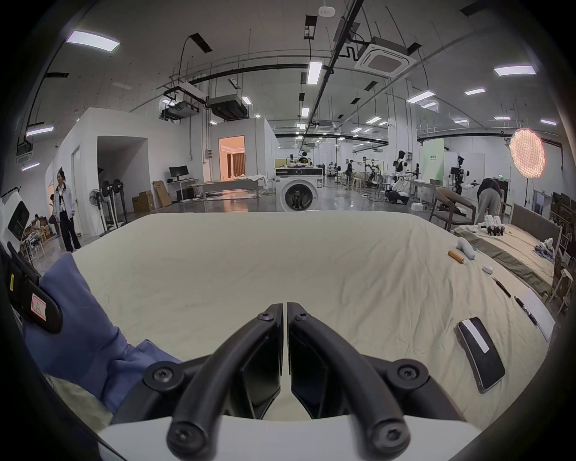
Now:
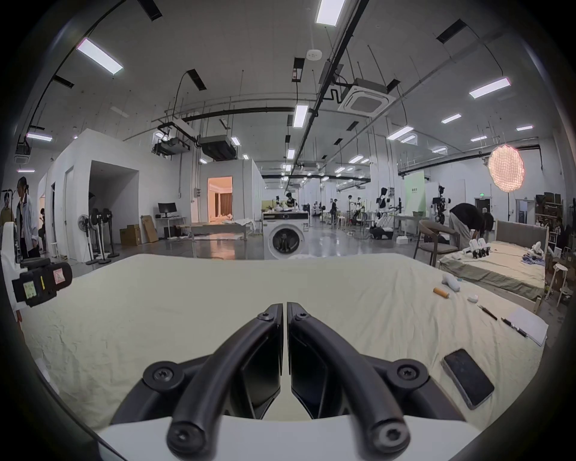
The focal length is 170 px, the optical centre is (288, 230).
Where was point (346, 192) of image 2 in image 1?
[363, 153]
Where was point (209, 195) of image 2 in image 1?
[221, 156]
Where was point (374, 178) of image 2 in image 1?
[392, 141]
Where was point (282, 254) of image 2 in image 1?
[294, 211]
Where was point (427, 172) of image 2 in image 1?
[446, 142]
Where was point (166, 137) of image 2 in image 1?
[173, 102]
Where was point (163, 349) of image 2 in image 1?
[162, 297]
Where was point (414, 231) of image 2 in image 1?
[429, 200]
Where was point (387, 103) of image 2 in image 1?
[407, 65]
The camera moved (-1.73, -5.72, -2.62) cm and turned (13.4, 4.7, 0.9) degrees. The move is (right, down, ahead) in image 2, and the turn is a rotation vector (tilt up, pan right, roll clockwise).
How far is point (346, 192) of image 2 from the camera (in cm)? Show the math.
Match in image 1: (363, 153)
Lens distortion: too large to triangulate
Depth ≈ 803.6 cm
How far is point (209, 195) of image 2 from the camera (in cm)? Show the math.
Match in image 1: (221, 156)
Lens distortion: too large to triangulate
Depth ≈ 689.6 cm
